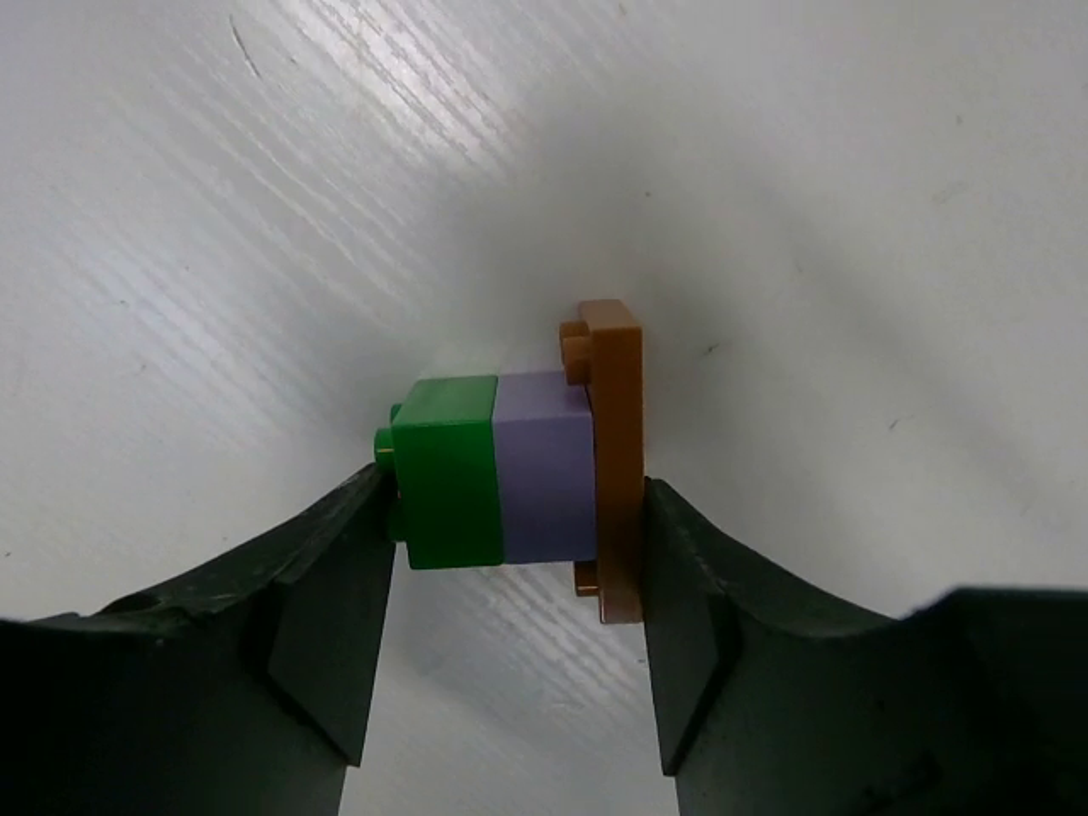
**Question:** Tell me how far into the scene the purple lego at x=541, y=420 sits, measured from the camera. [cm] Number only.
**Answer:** 12.8

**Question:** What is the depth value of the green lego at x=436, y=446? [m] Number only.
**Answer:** 0.130

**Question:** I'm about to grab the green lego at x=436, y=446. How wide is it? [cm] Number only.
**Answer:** 2.0

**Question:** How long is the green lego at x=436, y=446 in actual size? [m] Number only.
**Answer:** 0.041

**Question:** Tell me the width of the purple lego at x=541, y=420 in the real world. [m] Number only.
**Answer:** 0.019

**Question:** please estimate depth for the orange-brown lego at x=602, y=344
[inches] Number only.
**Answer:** 4.8

